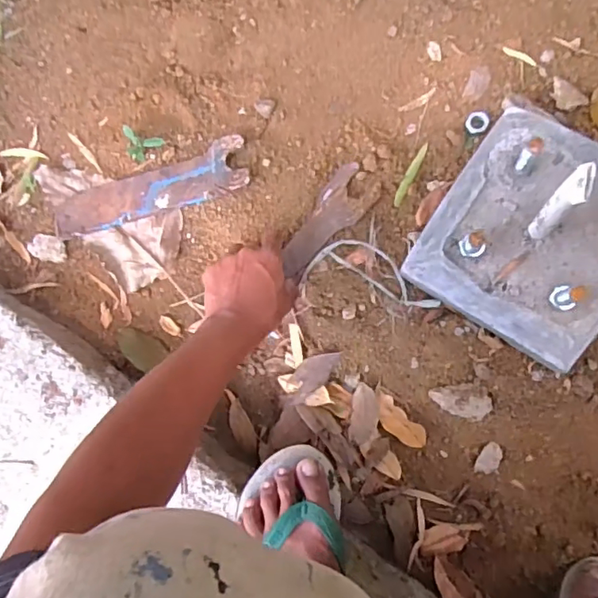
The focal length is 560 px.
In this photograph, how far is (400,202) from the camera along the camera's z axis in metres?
0.652

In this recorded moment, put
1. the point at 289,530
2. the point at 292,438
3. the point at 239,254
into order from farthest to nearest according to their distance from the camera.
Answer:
the point at 292,438
the point at 239,254
the point at 289,530

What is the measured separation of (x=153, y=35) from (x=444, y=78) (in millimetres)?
354

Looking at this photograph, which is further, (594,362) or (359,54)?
(359,54)

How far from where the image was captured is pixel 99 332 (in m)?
0.664

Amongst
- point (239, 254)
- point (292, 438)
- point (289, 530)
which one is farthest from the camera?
point (292, 438)

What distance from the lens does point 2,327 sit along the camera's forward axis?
0.612 meters

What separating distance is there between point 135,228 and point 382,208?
294 millimetres

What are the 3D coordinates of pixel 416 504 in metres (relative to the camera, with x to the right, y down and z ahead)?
(0.134, 0.236, 0.630)

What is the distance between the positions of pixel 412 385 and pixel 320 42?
421 millimetres

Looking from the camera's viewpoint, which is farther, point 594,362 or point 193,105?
point 193,105

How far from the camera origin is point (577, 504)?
59.9cm

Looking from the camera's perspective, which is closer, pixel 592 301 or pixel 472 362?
pixel 592 301

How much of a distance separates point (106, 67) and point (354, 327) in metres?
0.436

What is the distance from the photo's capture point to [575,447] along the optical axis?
60.5cm

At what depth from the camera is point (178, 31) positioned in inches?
27.51

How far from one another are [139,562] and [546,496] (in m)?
0.559

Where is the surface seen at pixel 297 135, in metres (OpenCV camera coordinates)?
(-0.002, -0.192, 0.671)

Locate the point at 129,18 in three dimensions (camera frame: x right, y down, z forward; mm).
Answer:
(-207, -341, 699)

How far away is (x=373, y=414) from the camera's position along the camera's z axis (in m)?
0.646

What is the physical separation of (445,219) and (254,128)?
25.4 centimetres

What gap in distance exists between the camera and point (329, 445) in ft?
2.127

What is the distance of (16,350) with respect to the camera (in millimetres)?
609
